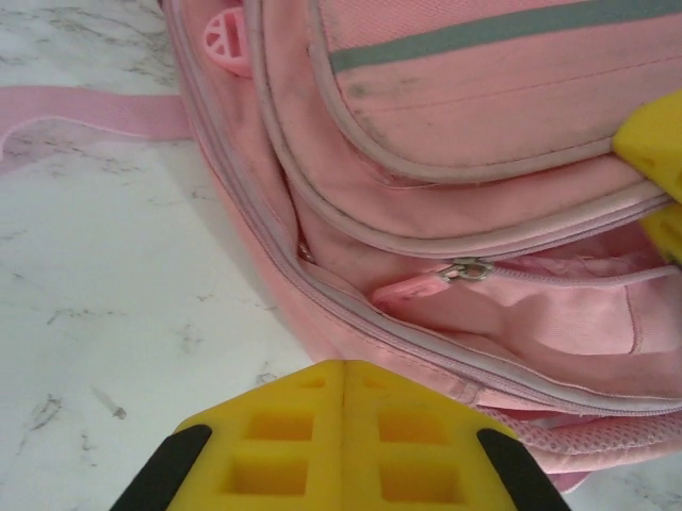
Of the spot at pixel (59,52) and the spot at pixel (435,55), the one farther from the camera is the spot at pixel (59,52).
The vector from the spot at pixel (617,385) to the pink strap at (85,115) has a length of 256 mm.
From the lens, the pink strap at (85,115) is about 197 mm away.
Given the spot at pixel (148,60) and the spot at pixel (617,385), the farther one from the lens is the spot at pixel (148,60).
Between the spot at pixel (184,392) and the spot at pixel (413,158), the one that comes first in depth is the spot at pixel (413,158).
